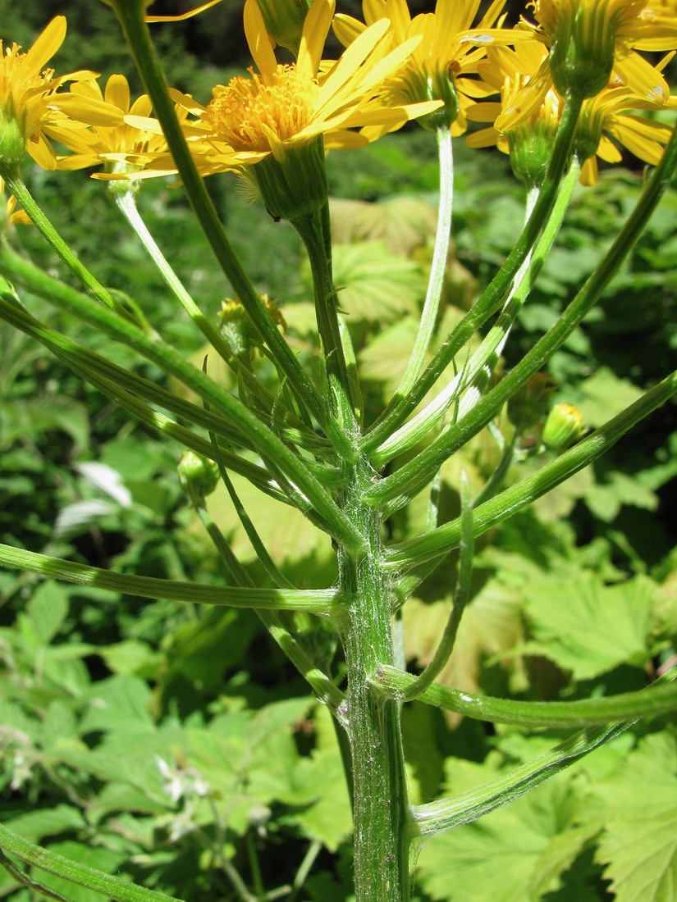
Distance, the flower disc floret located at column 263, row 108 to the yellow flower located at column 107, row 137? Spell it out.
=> three centimetres
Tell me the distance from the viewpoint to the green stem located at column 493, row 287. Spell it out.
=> thirteen centimetres
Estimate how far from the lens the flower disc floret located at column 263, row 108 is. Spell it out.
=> thirteen centimetres
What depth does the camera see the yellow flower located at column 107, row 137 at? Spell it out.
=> fifteen centimetres
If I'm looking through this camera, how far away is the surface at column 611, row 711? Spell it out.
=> eleven centimetres
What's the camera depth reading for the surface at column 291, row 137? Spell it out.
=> thirteen centimetres
